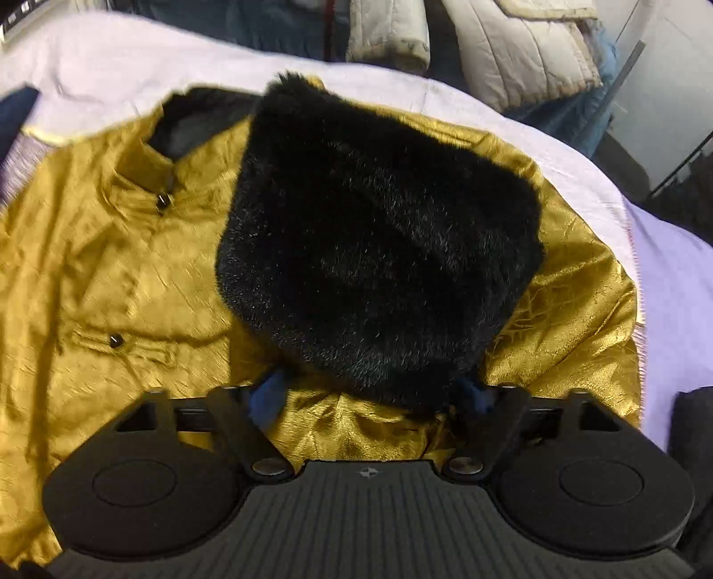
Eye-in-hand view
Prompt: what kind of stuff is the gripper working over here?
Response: a pile of clothes and fabric

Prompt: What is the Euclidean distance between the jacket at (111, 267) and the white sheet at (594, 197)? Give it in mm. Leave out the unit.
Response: 366

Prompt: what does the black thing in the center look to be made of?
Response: It looks like soft fur or faux fur.

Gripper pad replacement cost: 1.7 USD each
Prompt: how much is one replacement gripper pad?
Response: 1.7 USD

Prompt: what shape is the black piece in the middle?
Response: It's roughly rectangular with rounded corners.

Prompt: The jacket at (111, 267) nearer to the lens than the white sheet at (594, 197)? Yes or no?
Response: Yes.

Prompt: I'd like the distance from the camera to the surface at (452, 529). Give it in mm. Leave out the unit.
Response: 41

